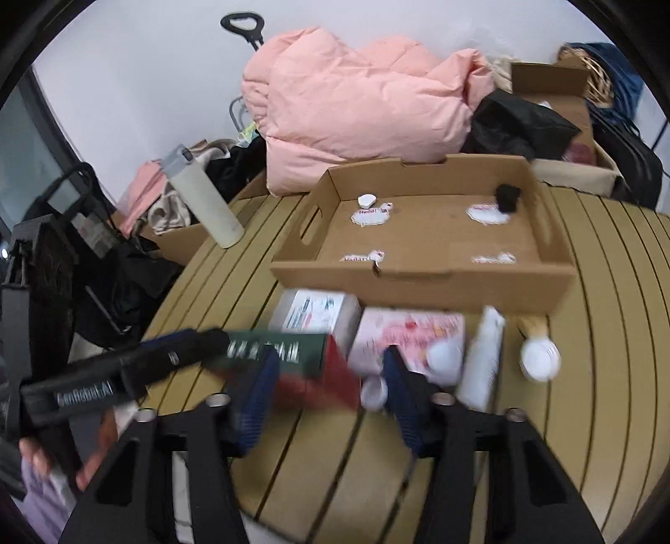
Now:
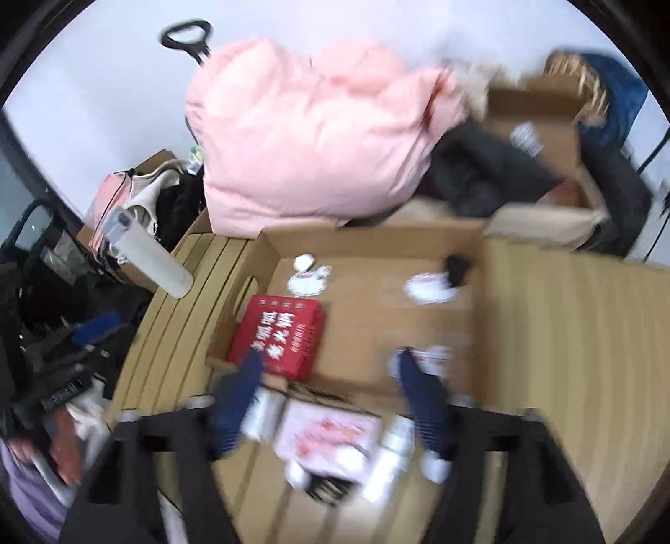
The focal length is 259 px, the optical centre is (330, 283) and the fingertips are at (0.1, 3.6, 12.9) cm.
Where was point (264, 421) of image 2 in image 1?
[341, 327]
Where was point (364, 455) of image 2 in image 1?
[455, 350]
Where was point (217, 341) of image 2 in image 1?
[285, 250]
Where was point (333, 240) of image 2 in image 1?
[394, 179]
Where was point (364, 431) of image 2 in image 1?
[450, 327]
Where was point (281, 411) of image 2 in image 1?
[357, 318]
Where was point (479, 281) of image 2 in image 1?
[530, 206]
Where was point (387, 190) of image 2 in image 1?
[441, 137]
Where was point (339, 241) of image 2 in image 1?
[401, 179]
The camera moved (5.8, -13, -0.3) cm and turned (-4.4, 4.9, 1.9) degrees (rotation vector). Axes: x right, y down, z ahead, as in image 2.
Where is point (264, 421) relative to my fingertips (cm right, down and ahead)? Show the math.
Same point in image 1: (341, 327)
Lens distortion: too large to triangulate
Estimated depth: about 24.1 cm
Right of the camera: about -7.1 cm
Down from the camera: about 14.7 cm
From the fingertips = (right, down, depth) - fingertips = (-7.1, 14.7, 24.1) - (0.1, 3.6, 12.9) = (-7.2, 11.1, 11.2) cm
Between the fingers? no
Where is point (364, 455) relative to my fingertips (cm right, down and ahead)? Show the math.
Same point in image 1: (455, 350)
Lens distortion: too large to triangulate
Estimated depth: about 21.1 cm
Right of the camera: about 3.3 cm
Down from the camera: about 16.8 cm
From the fingertips = (right, down, depth) - fingertips = (3.3, 16.8, 21.1) - (0.1, 3.6, 12.9) = (3.2, 13.2, 8.2) cm
Between the fingers? no
